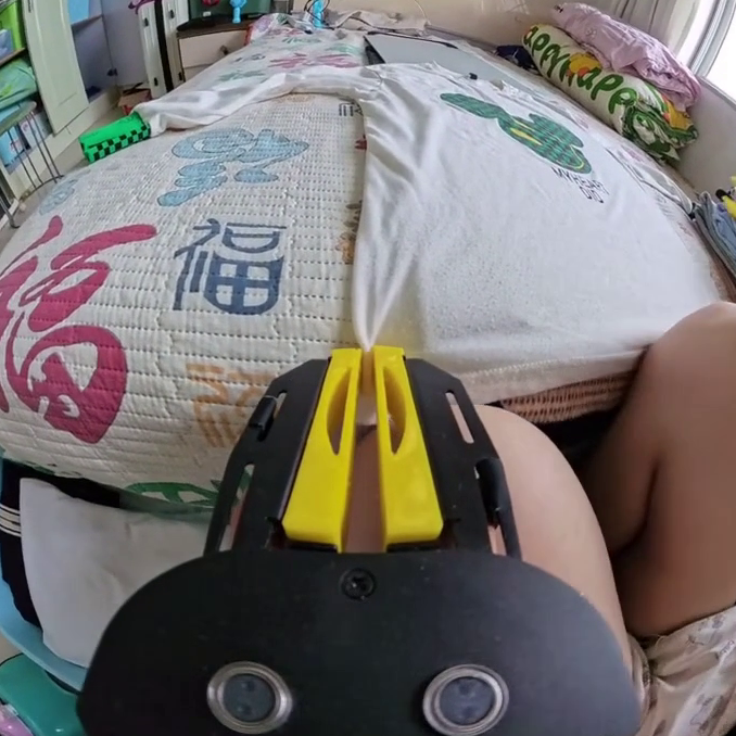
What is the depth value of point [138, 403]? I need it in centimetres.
20.2
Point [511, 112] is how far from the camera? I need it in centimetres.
49.7
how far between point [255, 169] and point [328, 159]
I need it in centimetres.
9.6
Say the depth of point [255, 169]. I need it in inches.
12.3
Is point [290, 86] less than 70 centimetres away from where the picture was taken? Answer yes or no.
Yes.
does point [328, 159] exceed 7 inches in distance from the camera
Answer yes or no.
Yes.
